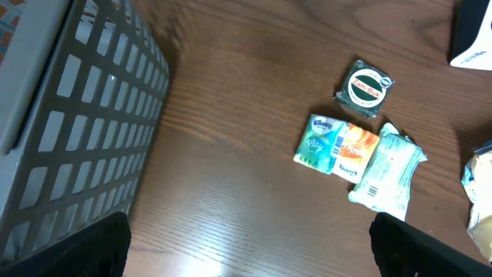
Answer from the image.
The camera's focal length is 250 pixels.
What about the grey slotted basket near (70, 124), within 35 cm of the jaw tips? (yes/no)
yes

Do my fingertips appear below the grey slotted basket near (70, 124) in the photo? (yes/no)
yes

